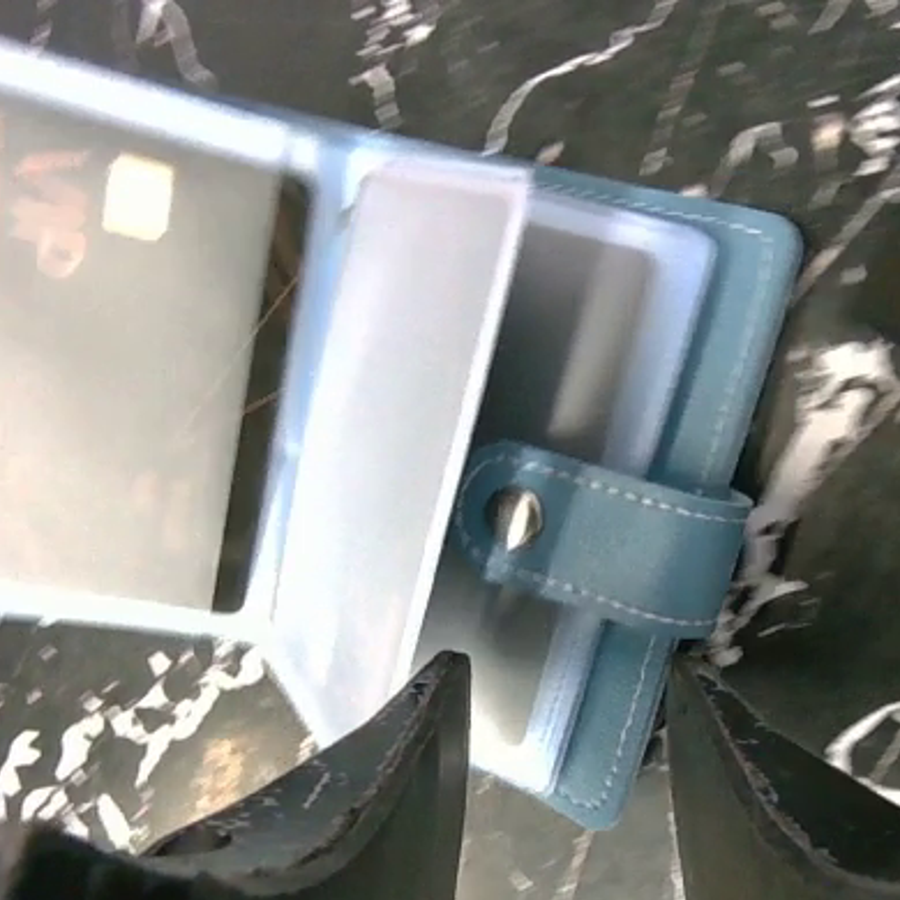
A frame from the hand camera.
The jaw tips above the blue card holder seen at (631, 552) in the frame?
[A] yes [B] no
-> B
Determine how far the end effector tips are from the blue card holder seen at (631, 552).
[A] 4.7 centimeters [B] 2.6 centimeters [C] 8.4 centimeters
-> B
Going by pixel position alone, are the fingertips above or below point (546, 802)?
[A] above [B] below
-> A
